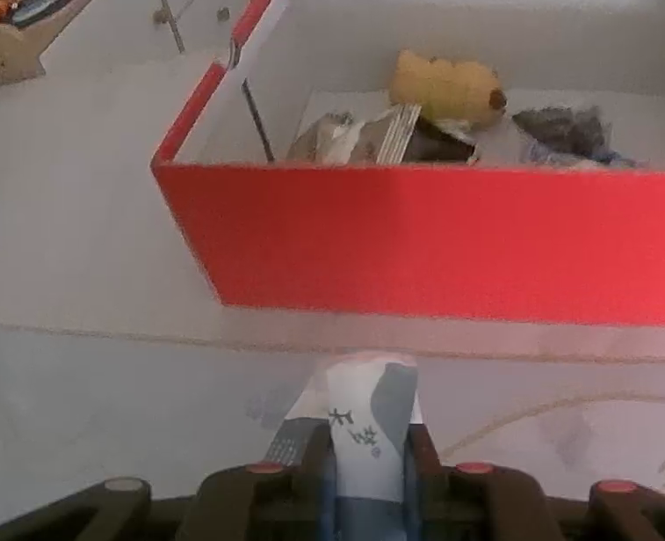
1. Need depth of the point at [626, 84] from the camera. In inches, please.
15.4
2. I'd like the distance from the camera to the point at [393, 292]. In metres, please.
0.305
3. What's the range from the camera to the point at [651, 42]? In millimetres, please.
361
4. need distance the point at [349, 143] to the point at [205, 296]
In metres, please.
0.116
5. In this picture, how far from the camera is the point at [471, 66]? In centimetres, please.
37.8
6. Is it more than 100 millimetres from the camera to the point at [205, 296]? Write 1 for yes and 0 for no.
1
